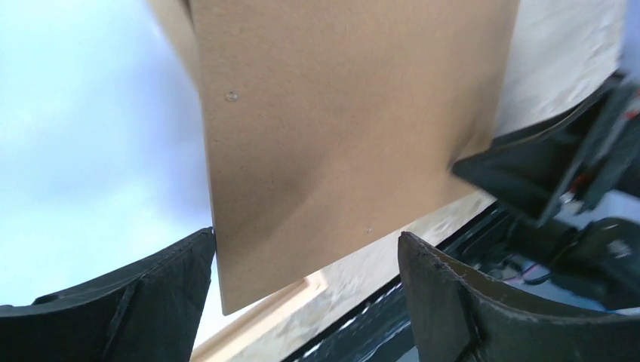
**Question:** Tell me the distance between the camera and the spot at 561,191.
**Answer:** 221 millimetres.

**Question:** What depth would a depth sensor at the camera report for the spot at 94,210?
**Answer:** 192 millimetres.

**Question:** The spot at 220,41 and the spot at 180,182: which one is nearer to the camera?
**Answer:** The spot at 220,41.

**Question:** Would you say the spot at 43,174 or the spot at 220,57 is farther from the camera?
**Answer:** The spot at 43,174.

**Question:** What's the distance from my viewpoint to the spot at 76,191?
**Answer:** 184 millimetres.

